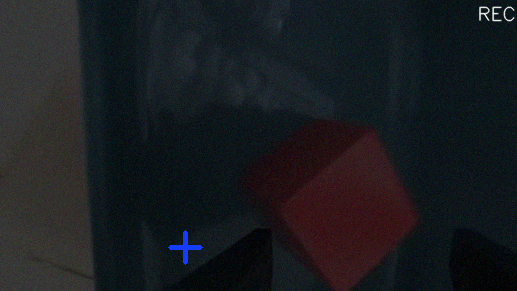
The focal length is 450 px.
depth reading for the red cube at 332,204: 10.6 centimeters.
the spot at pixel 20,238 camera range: 11.5 centimeters.
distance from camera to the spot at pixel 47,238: 11.7 centimeters.
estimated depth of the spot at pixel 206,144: 12.3 centimeters.
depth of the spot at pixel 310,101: 13.0 centimeters.
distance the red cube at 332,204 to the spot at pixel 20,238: 7.5 centimeters.
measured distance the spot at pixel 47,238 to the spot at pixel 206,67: 5.8 centimeters.
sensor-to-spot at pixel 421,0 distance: 12.4 centimeters.
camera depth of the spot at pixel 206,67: 12.0 centimeters.
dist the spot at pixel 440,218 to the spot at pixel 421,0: 6.5 centimeters.
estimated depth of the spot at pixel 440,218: 13.4 centimeters.
